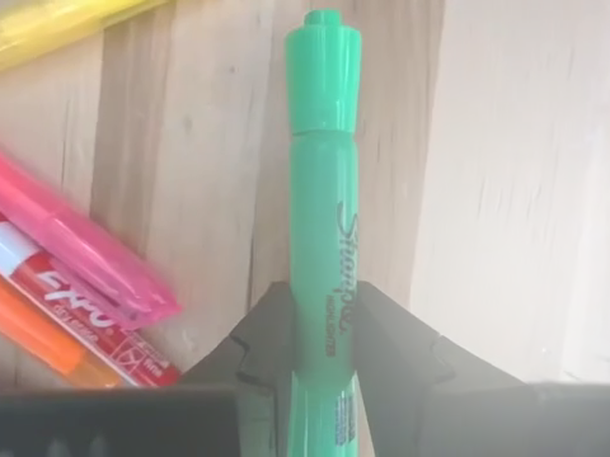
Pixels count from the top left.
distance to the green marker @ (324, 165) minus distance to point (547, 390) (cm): 4.6
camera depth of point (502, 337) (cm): 10.2
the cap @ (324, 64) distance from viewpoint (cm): 8.2
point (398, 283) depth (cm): 10.0
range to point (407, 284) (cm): 10.0
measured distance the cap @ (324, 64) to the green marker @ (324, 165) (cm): 2.0
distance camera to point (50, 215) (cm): 9.1
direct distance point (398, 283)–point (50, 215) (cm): 8.2
